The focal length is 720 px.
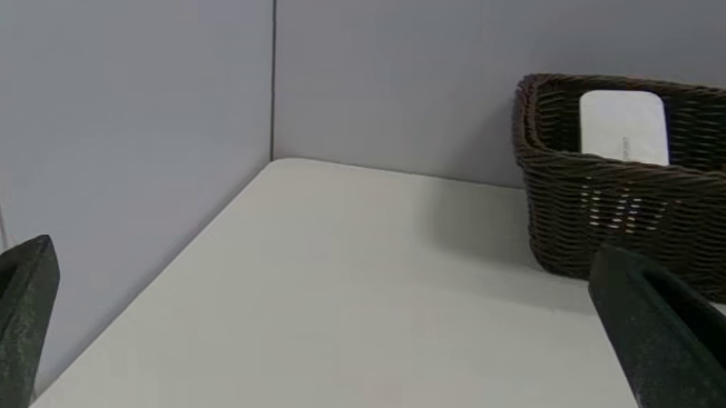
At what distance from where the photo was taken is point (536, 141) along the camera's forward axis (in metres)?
0.497

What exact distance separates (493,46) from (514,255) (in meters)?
0.190

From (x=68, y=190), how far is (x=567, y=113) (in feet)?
1.380

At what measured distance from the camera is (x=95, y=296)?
1.368ft

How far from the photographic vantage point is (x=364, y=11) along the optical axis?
657mm

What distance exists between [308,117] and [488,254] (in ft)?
0.784

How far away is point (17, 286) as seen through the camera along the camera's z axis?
0.319 ft

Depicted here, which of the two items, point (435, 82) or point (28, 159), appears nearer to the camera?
point (28, 159)

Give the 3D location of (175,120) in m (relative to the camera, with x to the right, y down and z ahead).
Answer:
(-0.132, -0.058, 0.500)

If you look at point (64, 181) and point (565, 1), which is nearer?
point (64, 181)

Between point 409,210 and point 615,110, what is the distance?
175 millimetres

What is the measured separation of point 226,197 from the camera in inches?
24.48

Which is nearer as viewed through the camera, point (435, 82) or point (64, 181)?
point (64, 181)

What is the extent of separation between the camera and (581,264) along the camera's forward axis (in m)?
0.525

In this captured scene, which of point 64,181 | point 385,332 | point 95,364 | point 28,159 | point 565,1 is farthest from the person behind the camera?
point 565,1

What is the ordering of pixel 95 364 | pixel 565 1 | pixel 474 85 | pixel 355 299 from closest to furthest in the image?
pixel 95 364 → pixel 355 299 → pixel 565 1 → pixel 474 85

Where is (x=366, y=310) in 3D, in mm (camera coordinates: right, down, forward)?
(2, 71, 475)

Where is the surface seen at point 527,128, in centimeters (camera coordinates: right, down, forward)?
(11.0, -5.0, 51.7)

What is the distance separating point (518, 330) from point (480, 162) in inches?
9.78

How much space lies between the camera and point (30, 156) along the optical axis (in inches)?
13.41

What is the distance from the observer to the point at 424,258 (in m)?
0.548

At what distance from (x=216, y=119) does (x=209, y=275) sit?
139mm

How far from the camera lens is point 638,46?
0.621 m
